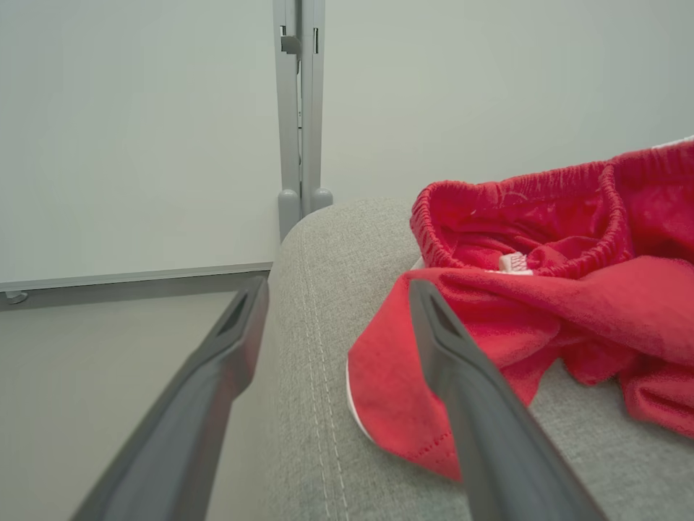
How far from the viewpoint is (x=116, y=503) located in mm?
49

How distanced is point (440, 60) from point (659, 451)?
0.634 metres

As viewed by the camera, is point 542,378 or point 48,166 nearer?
point 542,378

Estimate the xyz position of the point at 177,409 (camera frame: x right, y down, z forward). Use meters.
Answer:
(-0.033, 0.029, 0.066)

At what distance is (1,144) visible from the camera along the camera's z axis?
20.27 inches

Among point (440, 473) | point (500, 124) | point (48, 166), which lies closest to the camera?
point (440, 473)

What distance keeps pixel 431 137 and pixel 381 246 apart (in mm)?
486

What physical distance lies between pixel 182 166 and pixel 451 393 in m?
0.640

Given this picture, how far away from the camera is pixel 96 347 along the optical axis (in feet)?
2.001

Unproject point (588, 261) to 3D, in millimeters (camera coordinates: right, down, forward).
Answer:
(98, 0, 149)

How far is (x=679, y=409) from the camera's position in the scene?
5.11 inches

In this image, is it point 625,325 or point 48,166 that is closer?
point 625,325

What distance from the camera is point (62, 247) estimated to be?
24.47 inches

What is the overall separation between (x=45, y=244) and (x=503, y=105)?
89.3 centimetres

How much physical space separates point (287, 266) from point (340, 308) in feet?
0.328

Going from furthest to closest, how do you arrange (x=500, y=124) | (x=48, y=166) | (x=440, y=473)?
(x=500, y=124) > (x=48, y=166) > (x=440, y=473)

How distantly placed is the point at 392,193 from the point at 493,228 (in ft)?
1.701

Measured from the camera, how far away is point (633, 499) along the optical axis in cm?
11.6

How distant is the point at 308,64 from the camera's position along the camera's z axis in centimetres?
57.1

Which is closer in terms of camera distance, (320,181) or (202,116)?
(202,116)

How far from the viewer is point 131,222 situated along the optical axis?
63.0 centimetres

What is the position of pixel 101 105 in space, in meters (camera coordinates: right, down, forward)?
(-0.389, -0.247, 0.527)

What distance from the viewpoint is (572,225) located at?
8.12 inches
